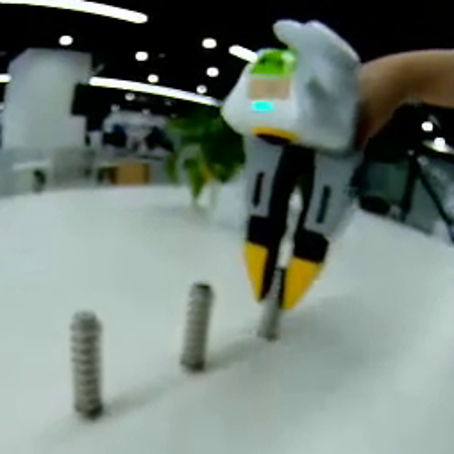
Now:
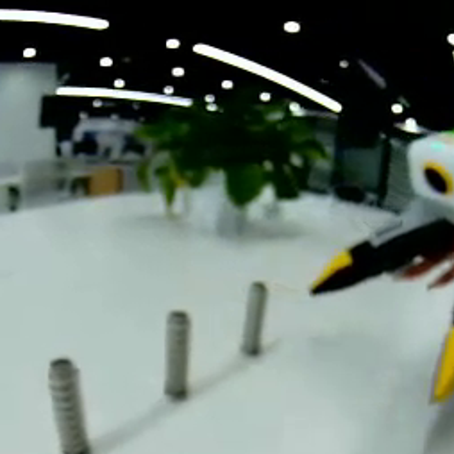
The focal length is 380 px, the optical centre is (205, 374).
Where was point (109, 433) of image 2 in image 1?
[125, 395]
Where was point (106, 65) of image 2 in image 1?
[141, 59]
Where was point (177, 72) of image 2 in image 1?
[212, 72]
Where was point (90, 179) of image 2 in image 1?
[117, 170]
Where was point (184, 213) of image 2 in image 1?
[211, 207]
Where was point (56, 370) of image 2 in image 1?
[78, 321]
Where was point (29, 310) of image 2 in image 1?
[50, 281]
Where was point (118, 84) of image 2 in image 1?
[152, 80]
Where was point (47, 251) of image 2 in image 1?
[71, 230]
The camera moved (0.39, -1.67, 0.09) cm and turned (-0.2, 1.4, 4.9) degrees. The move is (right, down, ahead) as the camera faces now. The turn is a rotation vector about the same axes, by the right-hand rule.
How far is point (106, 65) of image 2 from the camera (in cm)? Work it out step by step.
In image 1: (141, 59)
Lens distortion: too large to triangulate
Depth by eye ≈ 403.0 cm
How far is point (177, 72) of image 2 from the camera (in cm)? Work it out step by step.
In image 1: (212, 72)
Lens distortion: too large to triangulate
Depth by eye ≈ 440.8 cm
